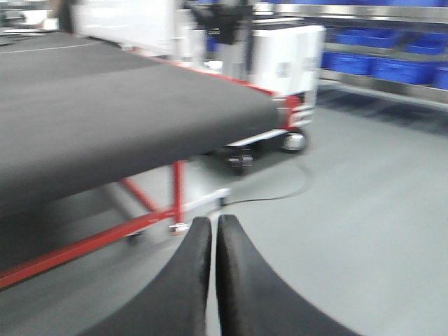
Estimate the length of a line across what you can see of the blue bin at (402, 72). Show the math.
Actual size ≈ 15.9 cm
Opposite edges: (402, 82), (404, 61)
Size in pixels = √((404 - 402)² + (82 - 61)²) = 21 px
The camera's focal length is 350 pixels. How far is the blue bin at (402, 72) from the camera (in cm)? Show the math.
Distance = focal length · actual size / size in pixels = 350 · 15.9 / 21 = 265.0 cm
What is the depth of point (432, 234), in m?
1.60
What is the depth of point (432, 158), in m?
2.33
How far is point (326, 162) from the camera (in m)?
2.31
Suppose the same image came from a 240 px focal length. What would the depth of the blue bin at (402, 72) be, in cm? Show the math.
Distance = focal length · actual size / size in pixels = 240 · 15.9 / 21 = 181.7 cm
